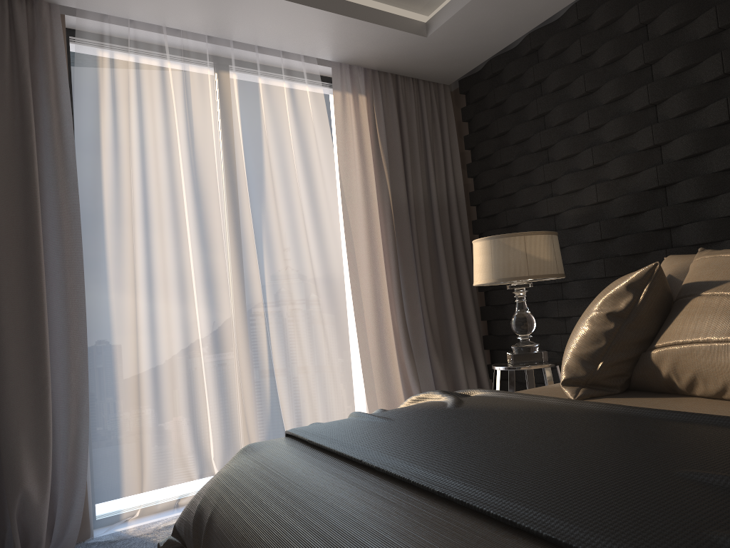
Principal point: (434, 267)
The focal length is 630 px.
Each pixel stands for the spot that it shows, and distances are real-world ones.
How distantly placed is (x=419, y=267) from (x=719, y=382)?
268 centimetres

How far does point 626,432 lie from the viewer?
1255 mm

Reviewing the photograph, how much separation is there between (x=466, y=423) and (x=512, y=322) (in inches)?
64.6

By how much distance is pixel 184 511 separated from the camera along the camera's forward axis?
1.82 meters

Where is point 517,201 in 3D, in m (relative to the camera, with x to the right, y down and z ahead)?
(0.52, -0.42, 3.94)

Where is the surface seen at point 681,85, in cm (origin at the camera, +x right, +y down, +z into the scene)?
(114, -84, 288)

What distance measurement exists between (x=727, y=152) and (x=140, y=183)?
2.79 m

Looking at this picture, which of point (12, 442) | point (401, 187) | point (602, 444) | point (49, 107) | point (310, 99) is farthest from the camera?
point (401, 187)

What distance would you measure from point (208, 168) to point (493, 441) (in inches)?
101

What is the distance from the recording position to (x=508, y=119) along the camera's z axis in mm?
3976

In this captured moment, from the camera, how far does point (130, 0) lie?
9.79ft

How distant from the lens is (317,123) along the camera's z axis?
12.7 feet

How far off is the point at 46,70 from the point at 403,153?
2071 millimetres

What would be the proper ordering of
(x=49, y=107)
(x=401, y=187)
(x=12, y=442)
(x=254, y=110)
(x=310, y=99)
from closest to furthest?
(x=12, y=442)
(x=49, y=107)
(x=254, y=110)
(x=310, y=99)
(x=401, y=187)

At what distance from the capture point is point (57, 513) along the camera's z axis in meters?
2.68

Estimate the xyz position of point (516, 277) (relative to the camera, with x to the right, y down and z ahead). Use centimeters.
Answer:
(39, 4, 295)

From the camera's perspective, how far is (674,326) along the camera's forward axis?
1724mm

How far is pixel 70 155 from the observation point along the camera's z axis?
2.92 m

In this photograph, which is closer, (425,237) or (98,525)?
(98,525)

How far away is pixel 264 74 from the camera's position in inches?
144

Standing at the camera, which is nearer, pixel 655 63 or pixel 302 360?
pixel 655 63

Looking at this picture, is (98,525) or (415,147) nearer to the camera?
(98,525)

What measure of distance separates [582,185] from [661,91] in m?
0.67
